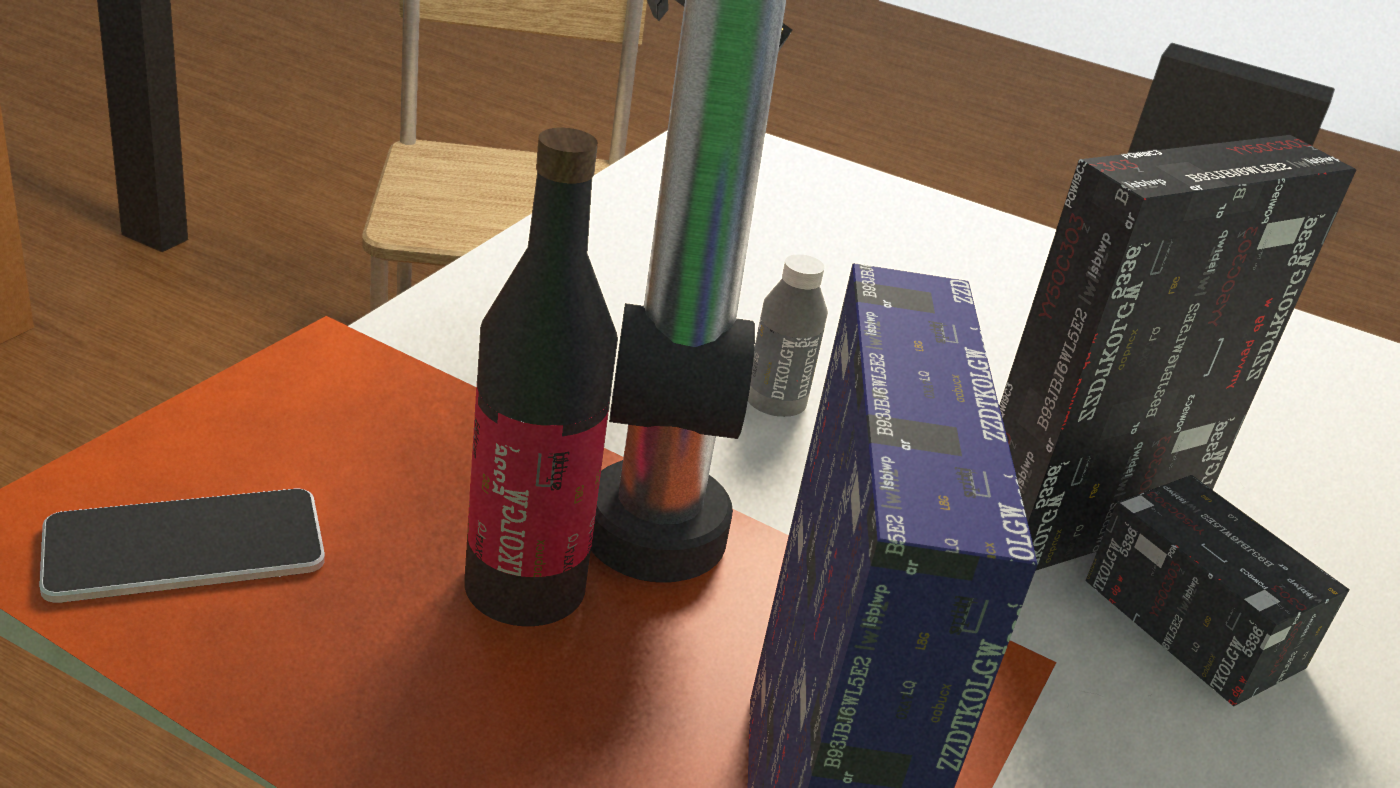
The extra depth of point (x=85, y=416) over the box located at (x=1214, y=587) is 60.9 inches.
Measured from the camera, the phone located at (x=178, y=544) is 32.1 inches away.
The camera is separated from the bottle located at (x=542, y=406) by 28.5 inches.
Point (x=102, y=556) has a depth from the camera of 31.4 inches.
